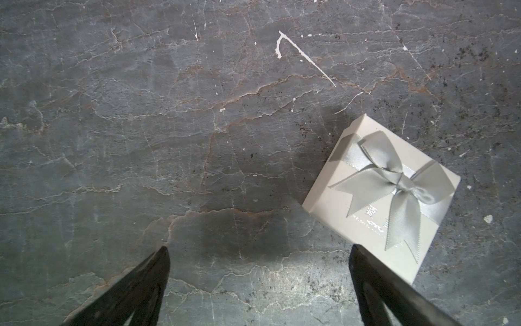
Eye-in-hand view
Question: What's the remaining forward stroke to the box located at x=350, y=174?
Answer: 0.038 meters or so.

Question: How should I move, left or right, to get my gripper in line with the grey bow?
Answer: Right, judging by the image.

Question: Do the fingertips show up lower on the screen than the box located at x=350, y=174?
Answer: Yes.

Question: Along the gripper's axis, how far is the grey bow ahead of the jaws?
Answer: That'd be 0.031 meters.

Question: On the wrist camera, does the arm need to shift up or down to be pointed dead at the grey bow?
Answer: Go up to aim at the grey bow.

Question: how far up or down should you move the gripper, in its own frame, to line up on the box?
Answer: Roughly 0.024 meters up.

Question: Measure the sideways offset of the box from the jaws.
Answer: Something like 0.059 meters to the right.

